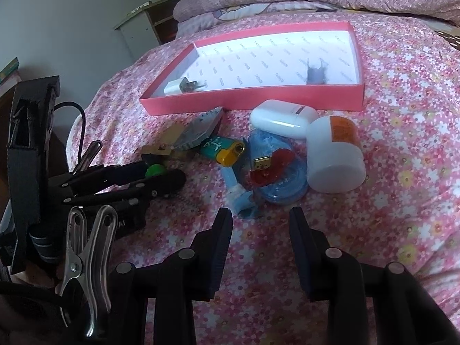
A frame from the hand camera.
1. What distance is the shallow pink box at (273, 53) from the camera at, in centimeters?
About 28.8 centimeters
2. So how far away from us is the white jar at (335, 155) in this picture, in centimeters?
About 12.5 centimeters
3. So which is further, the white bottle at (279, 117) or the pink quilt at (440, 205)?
The white bottle
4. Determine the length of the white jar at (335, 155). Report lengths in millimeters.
About 54 millimeters
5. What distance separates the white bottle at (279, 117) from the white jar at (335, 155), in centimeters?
About 6.2 centimeters
